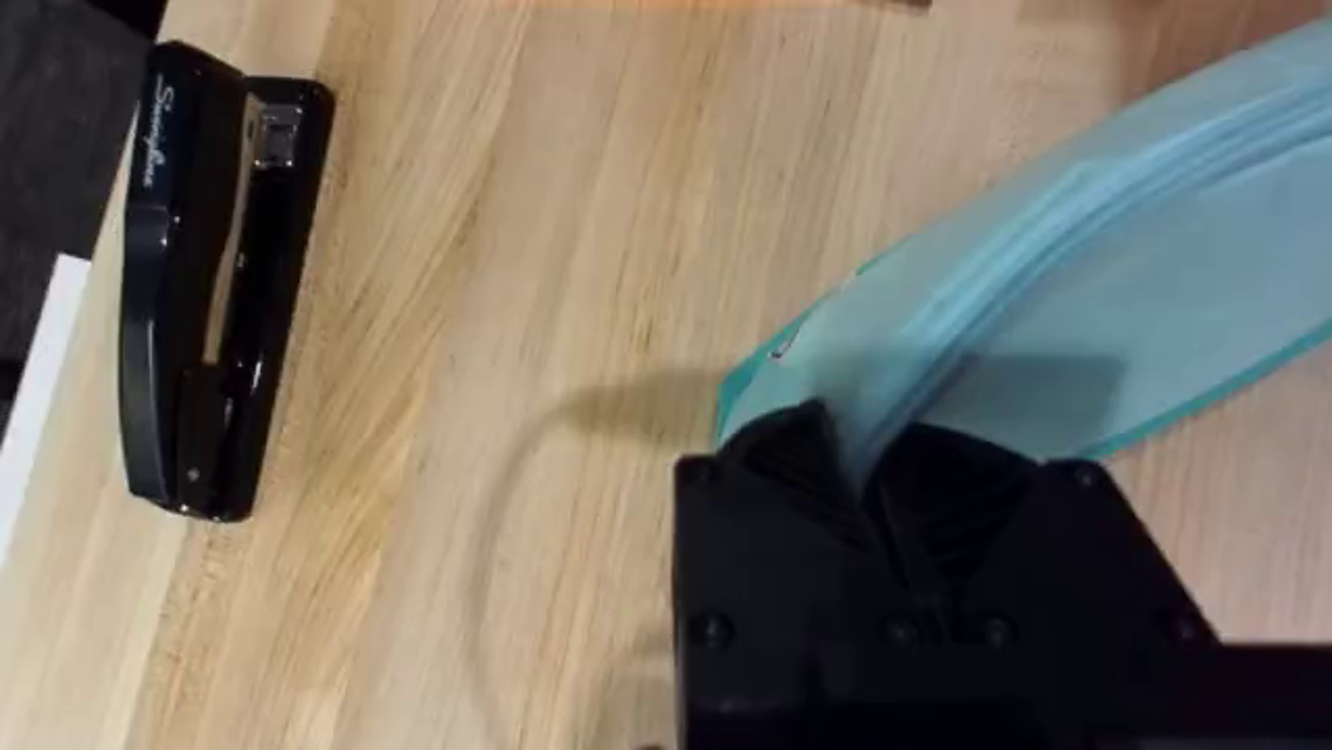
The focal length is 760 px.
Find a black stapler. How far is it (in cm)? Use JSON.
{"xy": [234, 128], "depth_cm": 28.6}
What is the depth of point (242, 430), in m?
0.308
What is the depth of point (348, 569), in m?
0.302
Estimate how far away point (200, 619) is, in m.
0.315
